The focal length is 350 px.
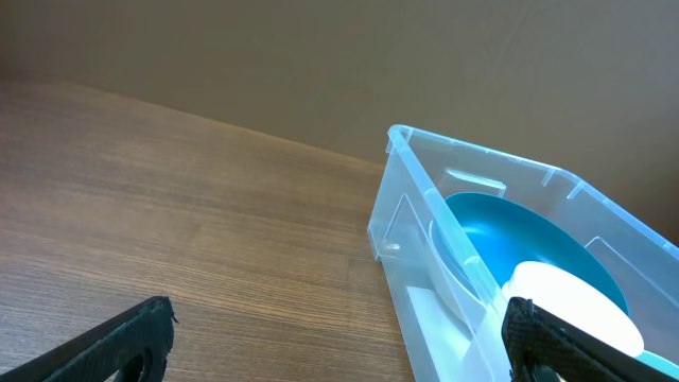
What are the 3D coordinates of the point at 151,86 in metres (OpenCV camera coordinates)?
(-0.312, -0.174, 0.565)

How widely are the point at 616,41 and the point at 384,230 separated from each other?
0.488 m

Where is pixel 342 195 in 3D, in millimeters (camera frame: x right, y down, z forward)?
(3, 6, 498)

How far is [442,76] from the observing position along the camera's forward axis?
1.839 ft

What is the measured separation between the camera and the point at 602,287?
36.6cm

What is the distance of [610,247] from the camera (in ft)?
1.281

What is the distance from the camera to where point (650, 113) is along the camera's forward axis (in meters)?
0.594

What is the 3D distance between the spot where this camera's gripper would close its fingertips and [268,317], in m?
0.219

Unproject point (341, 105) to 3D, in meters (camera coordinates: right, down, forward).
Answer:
(0.001, -0.146, 0.586)

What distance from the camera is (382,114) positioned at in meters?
0.595

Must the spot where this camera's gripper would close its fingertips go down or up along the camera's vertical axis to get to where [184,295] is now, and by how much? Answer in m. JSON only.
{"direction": "down", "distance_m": 0.053}

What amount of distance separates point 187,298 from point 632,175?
803 mm

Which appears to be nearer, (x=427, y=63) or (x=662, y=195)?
(x=427, y=63)

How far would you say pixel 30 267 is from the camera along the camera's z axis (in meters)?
0.266

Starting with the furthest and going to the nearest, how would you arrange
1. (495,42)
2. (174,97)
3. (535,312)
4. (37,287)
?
(174,97) → (495,42) → (37,287) → (535,312)

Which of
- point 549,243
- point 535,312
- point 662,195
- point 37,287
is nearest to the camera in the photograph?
point 535,312

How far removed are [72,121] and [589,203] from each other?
679 mm

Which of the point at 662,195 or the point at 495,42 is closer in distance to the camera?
the point at 495,42

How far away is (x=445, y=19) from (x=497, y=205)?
0.288 metres

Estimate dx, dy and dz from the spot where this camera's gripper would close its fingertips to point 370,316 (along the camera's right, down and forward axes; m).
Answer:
(0.030, 0.085, 0.231)

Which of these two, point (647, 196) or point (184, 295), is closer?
point (184, 295)

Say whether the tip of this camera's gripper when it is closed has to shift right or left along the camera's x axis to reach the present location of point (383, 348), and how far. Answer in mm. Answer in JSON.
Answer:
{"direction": "right", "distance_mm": 39}

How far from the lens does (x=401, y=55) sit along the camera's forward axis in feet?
1.780

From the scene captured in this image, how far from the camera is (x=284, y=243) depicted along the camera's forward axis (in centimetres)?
37.8

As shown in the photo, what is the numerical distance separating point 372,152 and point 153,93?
0.388m

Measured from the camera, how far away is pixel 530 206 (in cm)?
47.4

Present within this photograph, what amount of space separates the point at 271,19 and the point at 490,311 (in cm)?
50.0
